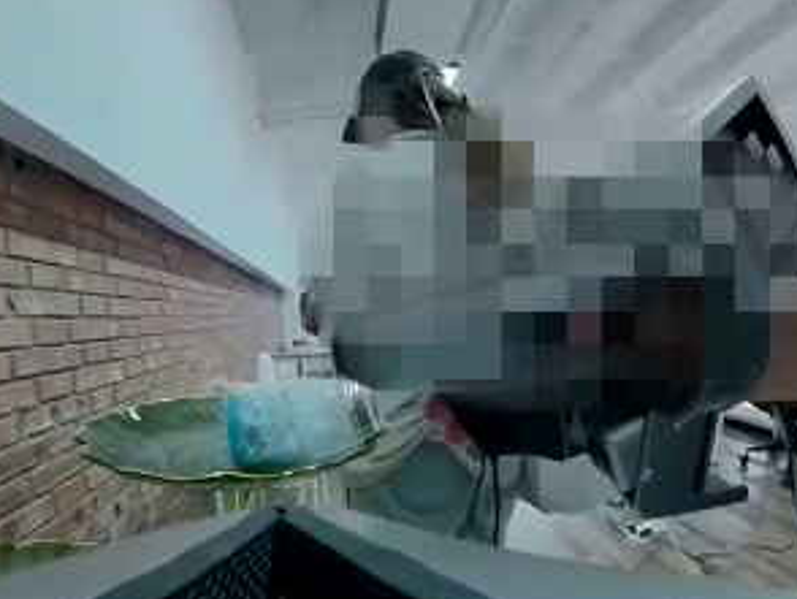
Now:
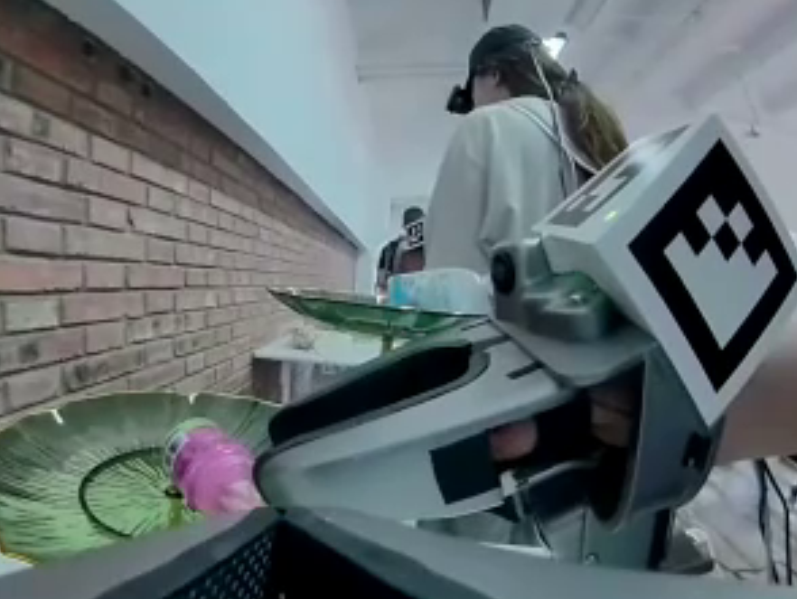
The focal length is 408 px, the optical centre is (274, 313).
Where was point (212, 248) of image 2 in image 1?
[113, 318]
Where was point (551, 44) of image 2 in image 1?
[445, 74]
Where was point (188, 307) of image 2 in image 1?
[91, 386]
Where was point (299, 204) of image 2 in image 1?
[210, 257]
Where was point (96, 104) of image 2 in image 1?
out of view
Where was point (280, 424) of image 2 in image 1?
out of view
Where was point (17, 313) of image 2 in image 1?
out of view
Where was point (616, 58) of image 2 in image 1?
[508, 79]
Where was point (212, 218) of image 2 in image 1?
[110, 286]
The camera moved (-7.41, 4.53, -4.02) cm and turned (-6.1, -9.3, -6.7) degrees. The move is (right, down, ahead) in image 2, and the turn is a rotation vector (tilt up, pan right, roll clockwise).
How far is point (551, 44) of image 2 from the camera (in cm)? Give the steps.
Match in image 1: (445, 74)
Lens distortion: too large to triangulate
Depth by eye ≈ 225.5 cm
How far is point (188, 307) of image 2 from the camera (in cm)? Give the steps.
Match in image 1: (91, 386)
Lens distortion: too large to triangulate
Depth by eye ≈ 105.1 cm
